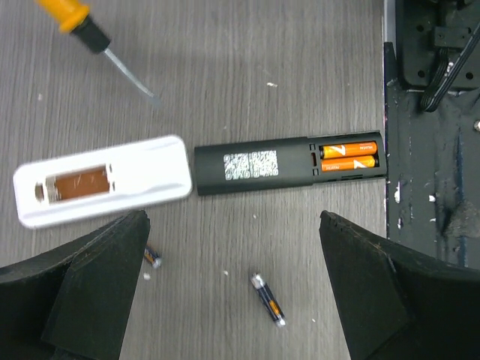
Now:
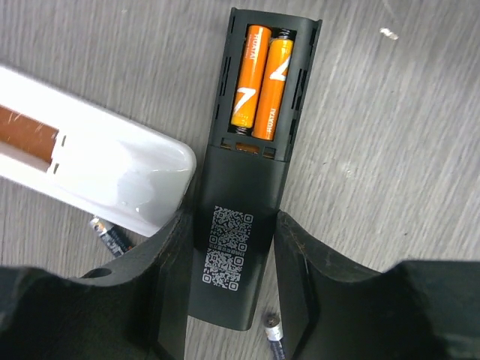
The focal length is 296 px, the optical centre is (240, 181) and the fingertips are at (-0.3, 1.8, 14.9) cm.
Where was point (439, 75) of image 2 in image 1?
[305, 98]
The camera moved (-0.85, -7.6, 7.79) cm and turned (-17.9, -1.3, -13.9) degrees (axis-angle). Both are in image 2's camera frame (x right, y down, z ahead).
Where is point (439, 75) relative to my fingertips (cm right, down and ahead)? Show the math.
Same point in image 1: (305, 98)
Lens distortion: small
Corrected for the turn = (305, 98) rotated by (17.9, 1.3, 13.9) degrees = (355, 8)
Shift in x = 355 - 439 = -84 px
Pixels from centre = 355 - 240 = 115 px
Depth = (focal length · move right - pixels from centre · move ahead) / shift = (296 · (-0.85) - 115 · 7.79) / (-84) = (-251.6 - 895.85) / (-84) = -1147.45 / (-84) = 13.7 cm
Right of the camera = (x - centre x) · depth / focal length = (439 - 240) · 13.7 / 296 = 9.2 cm
Down from the camera = (y - centre y) · depth / focal length = (75 - 181) · 13.7 / 296 = -4.9 cm
From the fingertips = (right, down, depth) - fingertips = (9.2, -4.9, 13.7) - (-0.3, 1.8, 14.9) = (9.5, -6.7, -1.2) cm
Would the fingertips close on that exact spot? no
